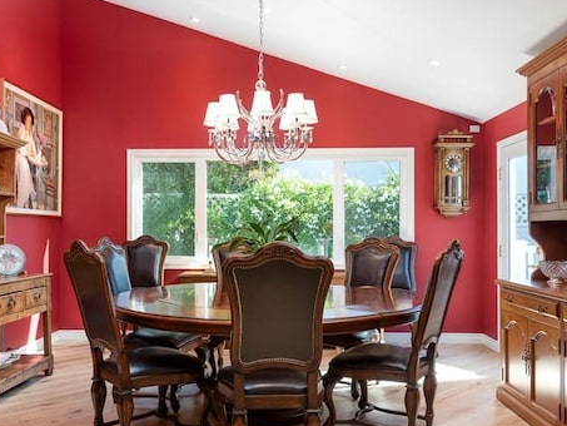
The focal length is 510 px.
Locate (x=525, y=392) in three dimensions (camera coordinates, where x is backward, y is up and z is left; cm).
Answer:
(-308, -108, -145)

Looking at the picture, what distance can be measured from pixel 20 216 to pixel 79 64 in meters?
1.82

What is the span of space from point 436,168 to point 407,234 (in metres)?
0.72

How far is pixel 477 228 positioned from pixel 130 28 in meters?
4.14

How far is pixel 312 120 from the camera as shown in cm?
335

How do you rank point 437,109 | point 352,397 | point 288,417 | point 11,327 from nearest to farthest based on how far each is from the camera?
1. point 288,417
2. point 352,397
3. point 11,327
4. point 437,109

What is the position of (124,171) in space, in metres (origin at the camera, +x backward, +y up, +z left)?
(-5.33, 0.44, 1.68)

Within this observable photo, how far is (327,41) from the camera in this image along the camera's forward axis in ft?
14.5

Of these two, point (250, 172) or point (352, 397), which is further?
point (250, 172)

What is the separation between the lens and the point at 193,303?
2802 mm

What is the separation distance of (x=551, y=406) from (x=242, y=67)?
4049mm

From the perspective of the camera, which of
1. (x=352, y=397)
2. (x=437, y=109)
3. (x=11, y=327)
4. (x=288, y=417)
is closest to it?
(x=288, y=417)

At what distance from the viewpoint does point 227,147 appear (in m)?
3.46

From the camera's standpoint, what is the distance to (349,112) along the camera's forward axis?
5293 mm

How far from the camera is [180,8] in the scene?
480cm

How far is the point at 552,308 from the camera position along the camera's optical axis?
2778 mm

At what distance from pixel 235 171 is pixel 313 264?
10.9 feet

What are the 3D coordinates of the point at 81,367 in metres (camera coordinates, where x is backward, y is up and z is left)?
(-4.21, -1.31, 1.71)

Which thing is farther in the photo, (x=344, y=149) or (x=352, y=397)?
(x=344, y=149)

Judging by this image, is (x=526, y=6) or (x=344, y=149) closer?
(x=526, y=6)

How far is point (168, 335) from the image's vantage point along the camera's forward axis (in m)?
3.33

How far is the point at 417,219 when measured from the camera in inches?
206

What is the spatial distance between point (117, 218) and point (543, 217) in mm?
3970
